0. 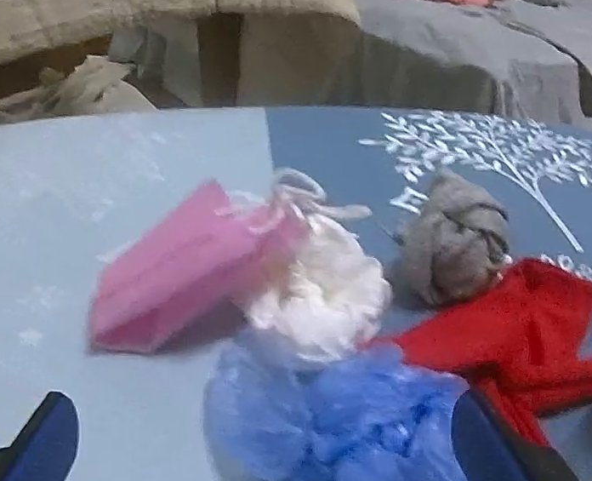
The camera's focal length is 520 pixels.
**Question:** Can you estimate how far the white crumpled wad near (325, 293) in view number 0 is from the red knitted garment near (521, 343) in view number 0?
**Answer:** ~3.3in

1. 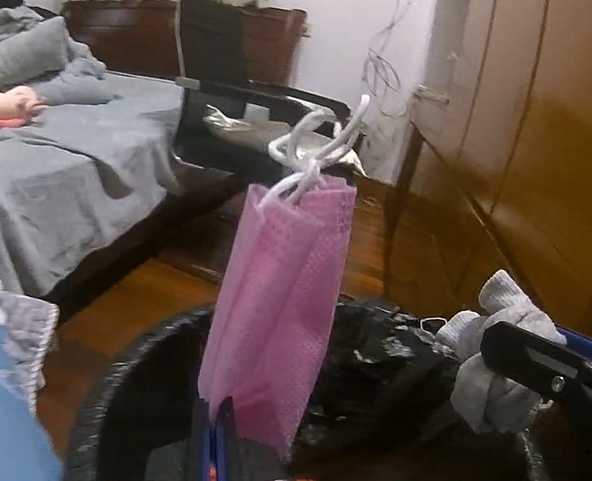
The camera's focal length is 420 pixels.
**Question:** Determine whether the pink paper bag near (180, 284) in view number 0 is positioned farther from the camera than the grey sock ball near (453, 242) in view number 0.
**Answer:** no

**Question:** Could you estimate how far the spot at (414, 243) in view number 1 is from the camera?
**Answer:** ~49.7in

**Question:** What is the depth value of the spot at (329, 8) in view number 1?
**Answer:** ~87.6in

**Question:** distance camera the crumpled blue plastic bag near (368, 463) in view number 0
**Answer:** ~5.1in

